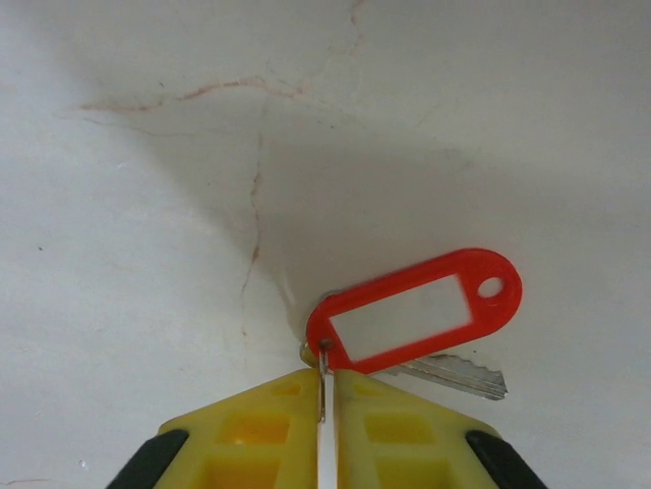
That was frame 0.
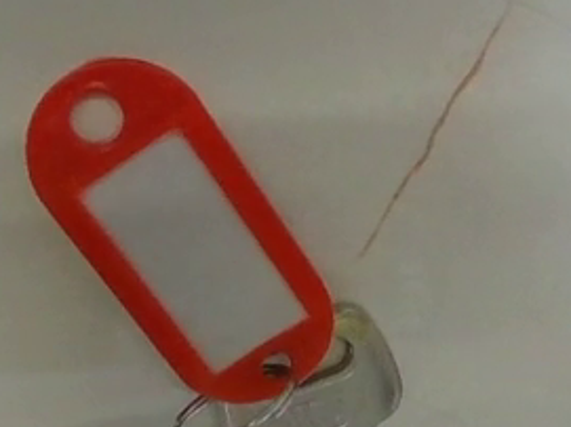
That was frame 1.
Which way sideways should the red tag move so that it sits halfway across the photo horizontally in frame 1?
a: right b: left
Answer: a
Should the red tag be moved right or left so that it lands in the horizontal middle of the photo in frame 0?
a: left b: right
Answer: a
